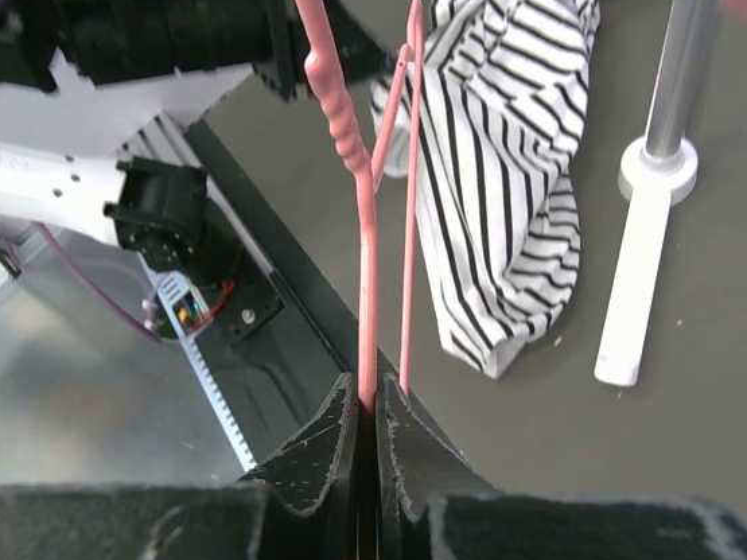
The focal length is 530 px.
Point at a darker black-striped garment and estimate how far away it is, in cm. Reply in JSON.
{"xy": [508, 53], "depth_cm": 44.6}
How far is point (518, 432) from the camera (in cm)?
41.3
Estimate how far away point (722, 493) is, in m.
0.351
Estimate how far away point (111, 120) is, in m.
0.720
